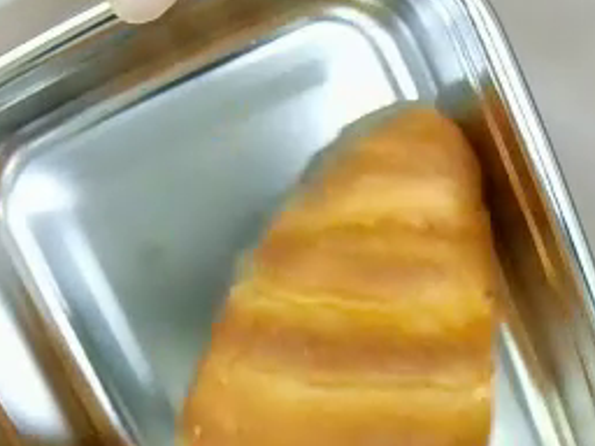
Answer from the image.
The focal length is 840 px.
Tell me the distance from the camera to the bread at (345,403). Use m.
0.163 m
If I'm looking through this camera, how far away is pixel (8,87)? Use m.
0.152 m
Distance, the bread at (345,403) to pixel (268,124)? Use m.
0.070 m
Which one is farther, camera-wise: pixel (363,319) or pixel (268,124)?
pixel (268,124)
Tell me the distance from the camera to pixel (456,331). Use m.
0.163 m
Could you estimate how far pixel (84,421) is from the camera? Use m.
0.205 m
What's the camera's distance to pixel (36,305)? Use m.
0.202 m
